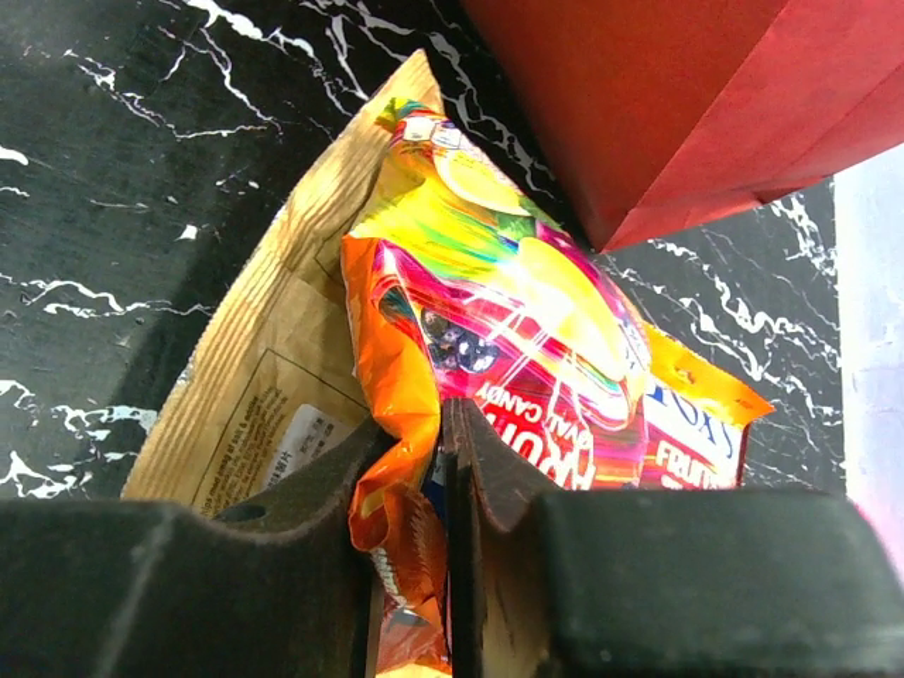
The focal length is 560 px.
> If you flipped this picture across its vertical axis, on which side of the orange packet at [389, 376] would the gold-brown packet at [253, 382] be: left or right?
right
> In a pixel editor, which arrow, right or left, would you hold to drag a marker placed on the gold-brown packet at [253, 382] over to the orange packet at [389, 376]?
right
